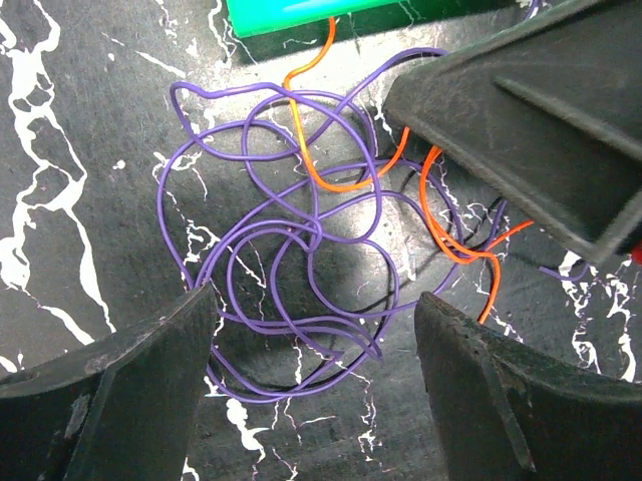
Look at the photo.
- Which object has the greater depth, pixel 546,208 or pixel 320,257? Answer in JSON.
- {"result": "pixel 320,257"}
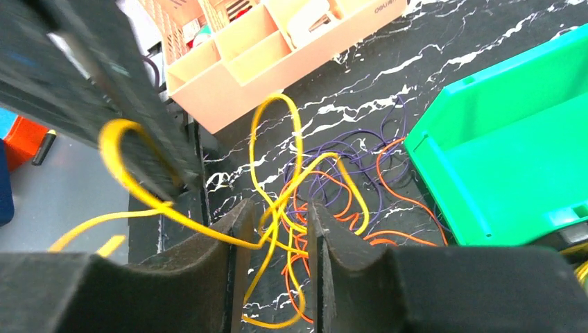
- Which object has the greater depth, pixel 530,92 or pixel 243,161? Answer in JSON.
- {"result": "pixel 243,161"}
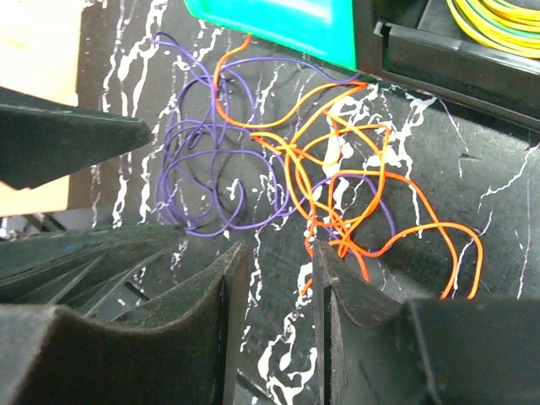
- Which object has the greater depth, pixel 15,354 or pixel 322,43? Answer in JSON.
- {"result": "pixel 322,43"}
